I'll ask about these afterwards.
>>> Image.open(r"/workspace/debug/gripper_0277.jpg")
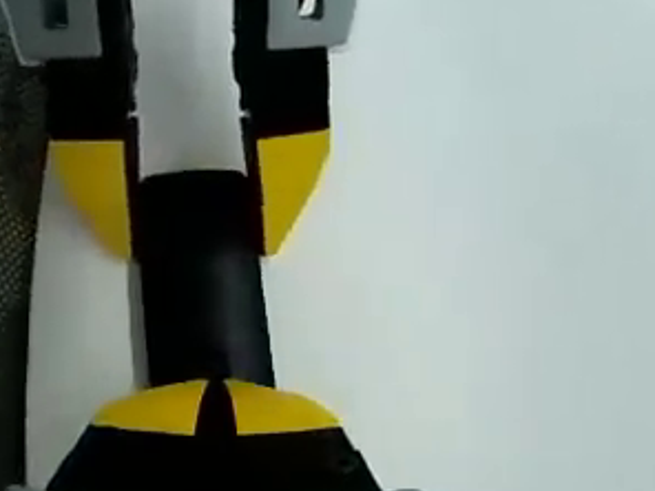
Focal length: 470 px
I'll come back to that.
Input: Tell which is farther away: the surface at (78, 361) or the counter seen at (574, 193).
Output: the counter seen at (574, 193)
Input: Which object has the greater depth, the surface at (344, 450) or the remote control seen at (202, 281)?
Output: the remote control seen at (202, 281)
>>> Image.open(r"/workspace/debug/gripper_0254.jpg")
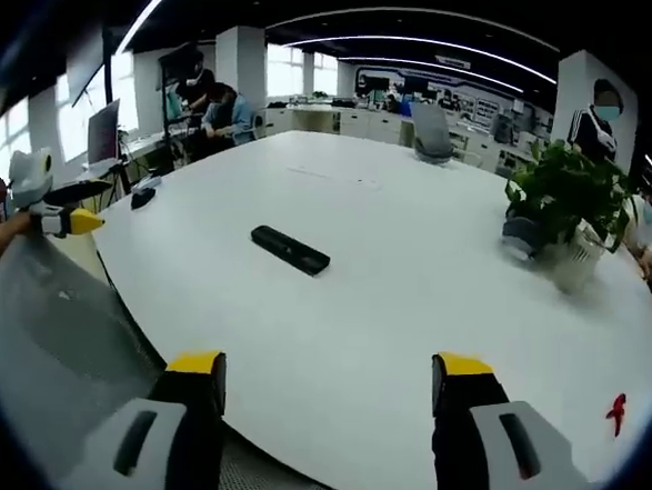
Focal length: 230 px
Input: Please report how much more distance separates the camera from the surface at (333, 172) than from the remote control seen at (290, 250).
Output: 30.8 centimetres
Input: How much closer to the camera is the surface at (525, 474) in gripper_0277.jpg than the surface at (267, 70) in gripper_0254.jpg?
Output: 354.1 centimetres
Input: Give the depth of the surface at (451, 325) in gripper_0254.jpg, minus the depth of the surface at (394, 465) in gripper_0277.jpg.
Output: 10.8 centimetres
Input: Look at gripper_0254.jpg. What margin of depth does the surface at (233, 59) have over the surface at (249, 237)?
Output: 253.5 centimetres
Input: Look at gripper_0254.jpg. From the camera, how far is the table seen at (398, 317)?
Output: 27.3 centimetres
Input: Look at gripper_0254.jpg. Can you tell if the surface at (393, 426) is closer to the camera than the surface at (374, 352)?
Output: yes
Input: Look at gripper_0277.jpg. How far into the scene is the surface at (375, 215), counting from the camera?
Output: 17.4 centimetres
